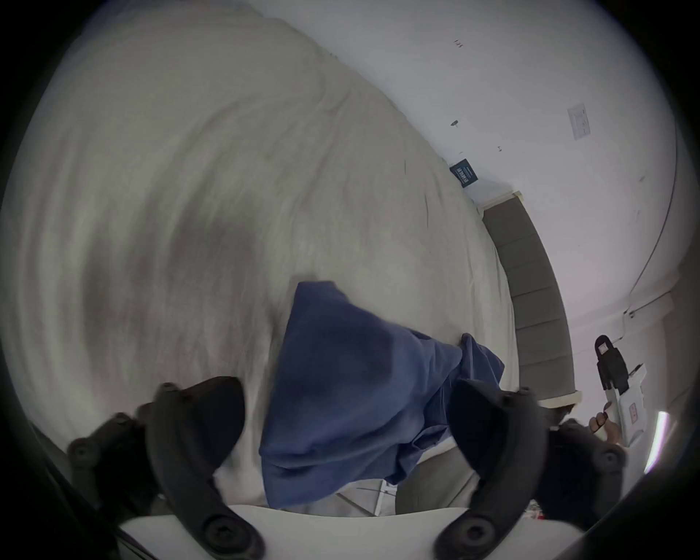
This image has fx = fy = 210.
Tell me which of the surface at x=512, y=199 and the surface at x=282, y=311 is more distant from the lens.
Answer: the surface at x=512, y=199
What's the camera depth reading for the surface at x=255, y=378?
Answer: 0.114 metres
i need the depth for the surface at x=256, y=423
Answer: 0.104 metres
